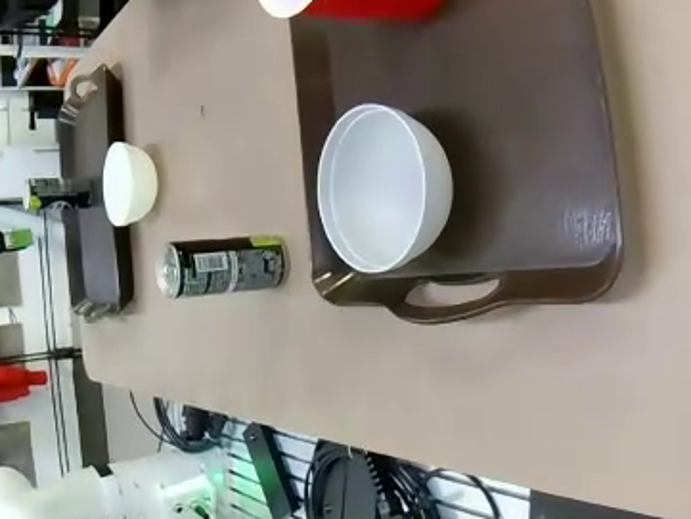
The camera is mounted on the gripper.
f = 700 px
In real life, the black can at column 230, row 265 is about 12 cm long.
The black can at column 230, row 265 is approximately 5 cm in width.
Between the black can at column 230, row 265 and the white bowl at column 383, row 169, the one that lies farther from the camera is the black can.
